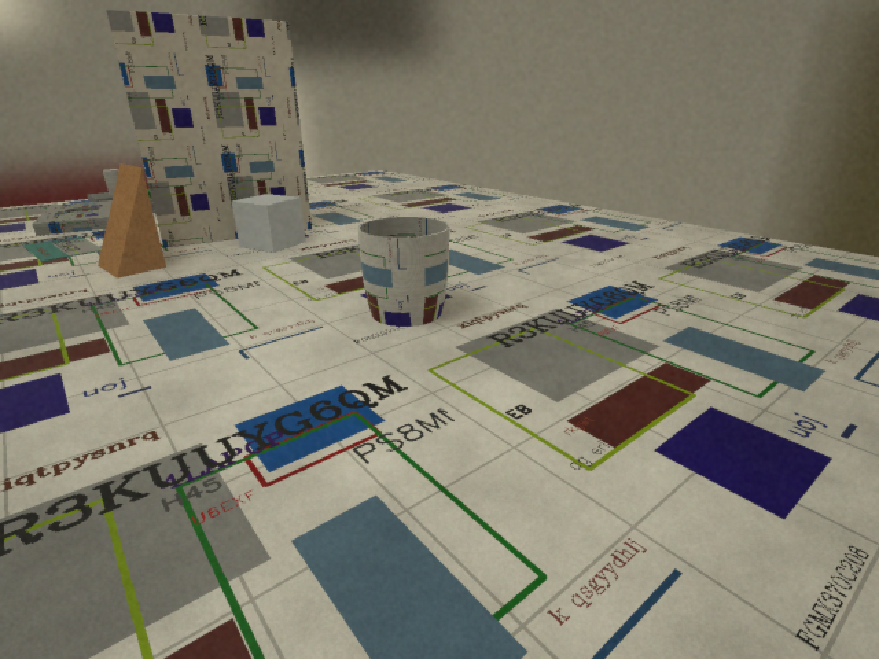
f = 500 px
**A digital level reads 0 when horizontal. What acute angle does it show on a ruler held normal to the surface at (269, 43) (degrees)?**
About 0 deg.

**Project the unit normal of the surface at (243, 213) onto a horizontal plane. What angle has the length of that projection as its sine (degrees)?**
About 90 deg.

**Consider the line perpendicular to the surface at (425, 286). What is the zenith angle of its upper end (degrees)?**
About 85 deg.

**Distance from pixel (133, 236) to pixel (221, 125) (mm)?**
About 155 millimeters.

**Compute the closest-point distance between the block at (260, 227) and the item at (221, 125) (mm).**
About 12 millimeters.

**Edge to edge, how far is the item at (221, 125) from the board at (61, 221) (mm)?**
About 103 millimeters.

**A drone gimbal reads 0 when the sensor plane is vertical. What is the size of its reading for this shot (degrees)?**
About 25 deg.

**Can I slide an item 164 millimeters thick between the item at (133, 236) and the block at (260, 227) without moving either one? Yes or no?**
No.

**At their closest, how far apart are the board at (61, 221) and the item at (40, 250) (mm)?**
About 32 millimeters.

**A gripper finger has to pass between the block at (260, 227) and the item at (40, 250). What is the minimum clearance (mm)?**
About 139 millimeters.

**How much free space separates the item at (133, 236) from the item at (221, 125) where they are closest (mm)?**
About 31 millimeters.

